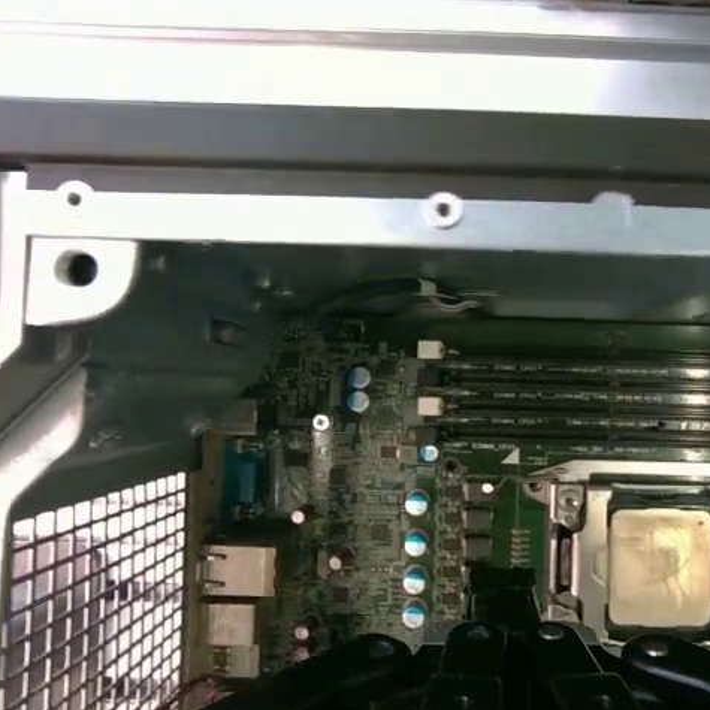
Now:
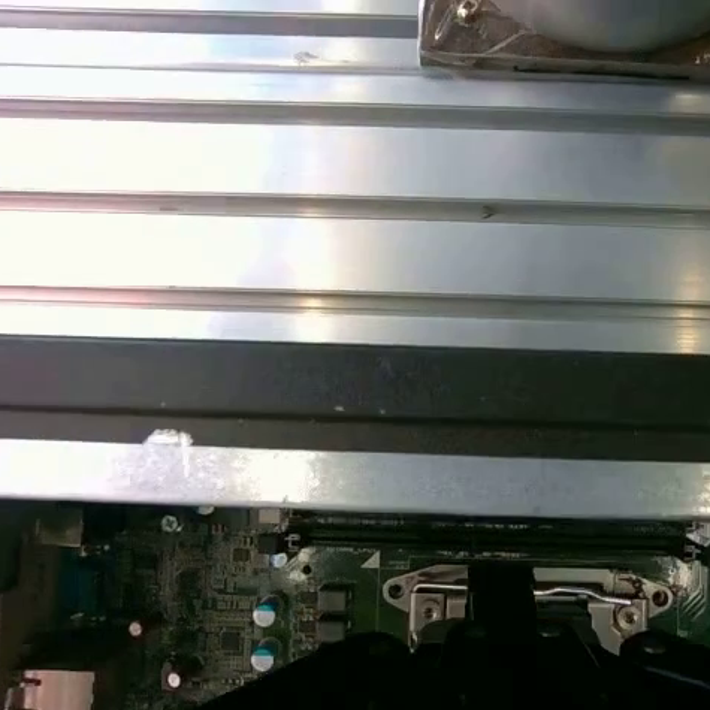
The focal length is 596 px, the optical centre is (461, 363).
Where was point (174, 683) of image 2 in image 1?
[335, 566]
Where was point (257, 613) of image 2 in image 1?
[409, 503]
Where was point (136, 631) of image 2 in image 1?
[298, 519]
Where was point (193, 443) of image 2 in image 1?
[635, 203]
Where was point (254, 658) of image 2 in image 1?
[407, 544]
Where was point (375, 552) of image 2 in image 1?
[515, 448]
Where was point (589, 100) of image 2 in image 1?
[699, 32]
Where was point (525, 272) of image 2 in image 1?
hidden
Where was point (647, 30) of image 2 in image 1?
out of view
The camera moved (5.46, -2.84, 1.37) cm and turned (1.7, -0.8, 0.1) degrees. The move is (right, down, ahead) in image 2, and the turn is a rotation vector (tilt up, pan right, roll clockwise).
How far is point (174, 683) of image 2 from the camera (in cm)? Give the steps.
Same point in image 1: (335, 566)
Lens distortion: small
Corrected for the turn = (335, 566) rotated by (-1.7, 0.8, -0.1) degrees = (343, 586)
Disparity in x = 343 - 174 = 169 px
Pixels from centre = 343 - 461 = -118 px
Depth = (focal length * move right - pixels from centre * move ahead) / disparity = (596 * 5.46 - (-118) * 1.37) / 169 = (3254.16 - (-161.66)) / 169 = 3415.82 / 169 = 20.2 cm
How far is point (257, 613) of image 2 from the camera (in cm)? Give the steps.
Same point in image 1: (409, 503)
Lens distortion: small
Corrected for the turn = (409, 503) rotated by (-1.7, 0.8, -0.1) degrees = (417, 522)
Disparity in x = 417 - 257 = 160 px
Pixels from centre = 417 - 461 = -44 px
Depth = (focal length * move right - pixels from centre * move ahead) / disparity = (596 * 5.46 - (-44) * 1.37) / 160 = (3254.16 - (-60.28)) / 160 = 3314.44 / 160 = 20.7 cm
